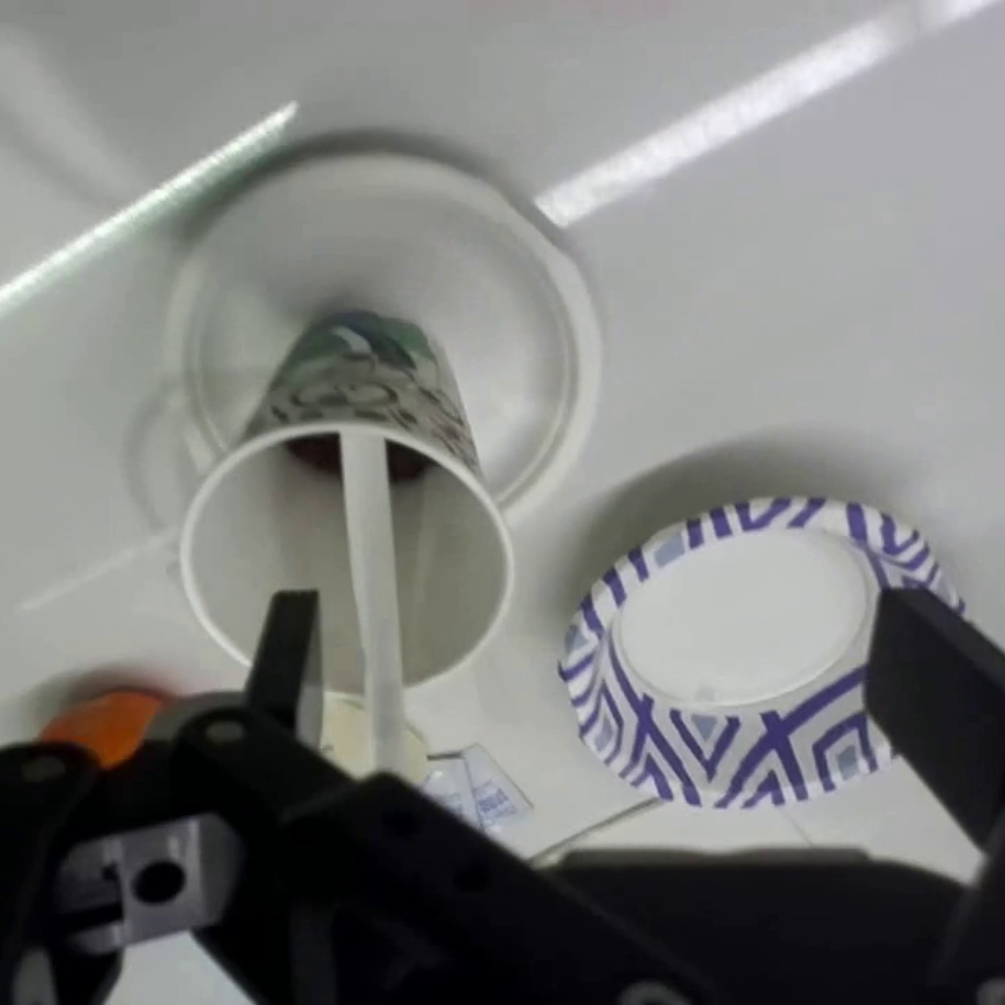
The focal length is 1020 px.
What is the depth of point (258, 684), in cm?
12.9
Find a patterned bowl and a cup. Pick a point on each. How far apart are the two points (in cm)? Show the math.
Patterned bowl: at (719, 633), depth ≈ 42.2 cm
Cup: at (285, 507), depth ≈ 34.5 cm
Offset in the image plane ≈ 17.7 cm
Depth offset = 42.2 - 34.5 = 7.7 cm
Straight-line distance = sqrt(offset in the image plane^2 + depth offset^2) = sqrt(17.7^2 + 7.7^2) = 19.3 cm
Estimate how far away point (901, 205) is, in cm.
32.6
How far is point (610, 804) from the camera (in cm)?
48.1
